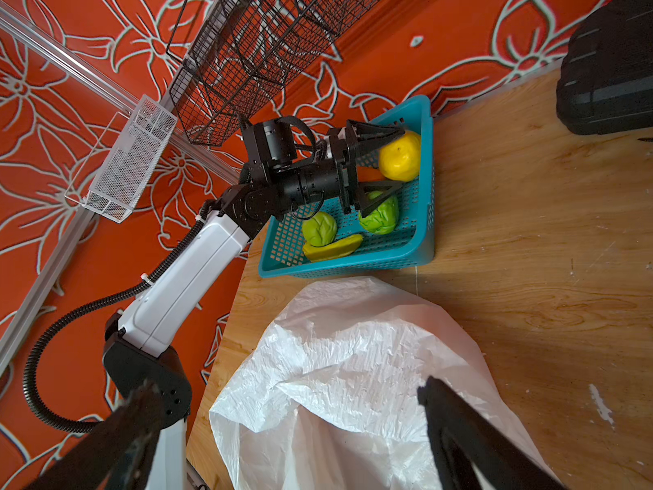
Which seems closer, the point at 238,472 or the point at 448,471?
the point at 448,471

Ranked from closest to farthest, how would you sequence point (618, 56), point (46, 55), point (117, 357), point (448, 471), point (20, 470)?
point (448, 471), point (117, 357), point (618, 56), point (20, 470), point (46, 55)

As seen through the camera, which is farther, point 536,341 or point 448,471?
point 536,341

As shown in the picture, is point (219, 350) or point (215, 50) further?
point (219, 350)

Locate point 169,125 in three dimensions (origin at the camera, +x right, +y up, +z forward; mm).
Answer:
(-393, 278, 631)

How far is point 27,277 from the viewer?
1.638ft

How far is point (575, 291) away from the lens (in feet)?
1.042

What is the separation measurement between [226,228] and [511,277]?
0.353 metres

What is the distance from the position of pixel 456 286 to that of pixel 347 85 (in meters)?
0.407

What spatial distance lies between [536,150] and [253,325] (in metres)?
0.621

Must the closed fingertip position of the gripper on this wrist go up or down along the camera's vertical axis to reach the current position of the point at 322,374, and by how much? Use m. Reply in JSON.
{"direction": "down", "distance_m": 0.079}

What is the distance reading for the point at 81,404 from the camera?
546mm

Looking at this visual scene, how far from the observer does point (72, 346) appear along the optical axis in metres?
0.545

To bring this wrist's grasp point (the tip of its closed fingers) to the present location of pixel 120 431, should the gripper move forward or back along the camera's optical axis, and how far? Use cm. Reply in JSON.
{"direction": "back", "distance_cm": 2.8}

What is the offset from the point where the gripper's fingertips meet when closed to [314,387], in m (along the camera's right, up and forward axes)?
(-0.002, -0.085, 0.184)

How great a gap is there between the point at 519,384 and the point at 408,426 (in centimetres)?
14.8

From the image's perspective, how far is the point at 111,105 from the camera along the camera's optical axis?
0.645 metres

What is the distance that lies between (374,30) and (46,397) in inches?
35.83

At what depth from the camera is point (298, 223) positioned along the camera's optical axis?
25.07 inches

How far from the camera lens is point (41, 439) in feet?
1.623

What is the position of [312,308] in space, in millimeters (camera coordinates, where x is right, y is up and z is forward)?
(-23, -81, 376)

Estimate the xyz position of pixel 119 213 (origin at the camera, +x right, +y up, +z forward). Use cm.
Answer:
(-47.4, 6.7, 57.0)

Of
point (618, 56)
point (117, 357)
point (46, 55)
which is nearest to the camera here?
point (117, 357)

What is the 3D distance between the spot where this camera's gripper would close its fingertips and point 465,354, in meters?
0.241

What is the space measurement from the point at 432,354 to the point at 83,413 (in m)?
0.728

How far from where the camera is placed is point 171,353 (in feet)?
1.049

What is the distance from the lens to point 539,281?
1.117 ft
